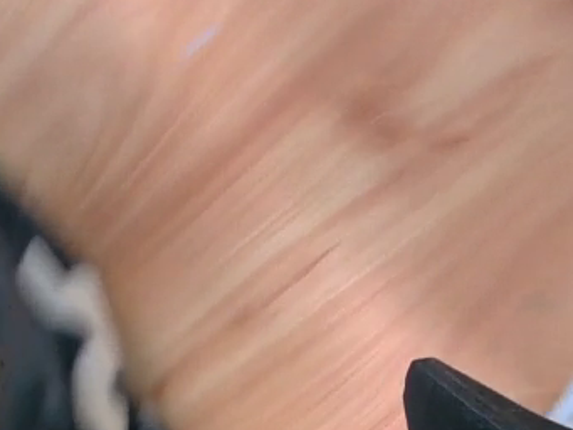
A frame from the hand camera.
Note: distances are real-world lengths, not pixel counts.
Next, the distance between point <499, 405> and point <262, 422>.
22 cm
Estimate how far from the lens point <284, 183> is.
31 cm
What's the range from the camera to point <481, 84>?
29 cm
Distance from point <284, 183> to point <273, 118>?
3 cm
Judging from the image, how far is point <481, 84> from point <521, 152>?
3 cm
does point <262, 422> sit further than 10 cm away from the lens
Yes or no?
yes
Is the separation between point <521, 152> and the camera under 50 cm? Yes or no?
yes
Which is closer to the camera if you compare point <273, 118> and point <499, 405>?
point <499, 405>
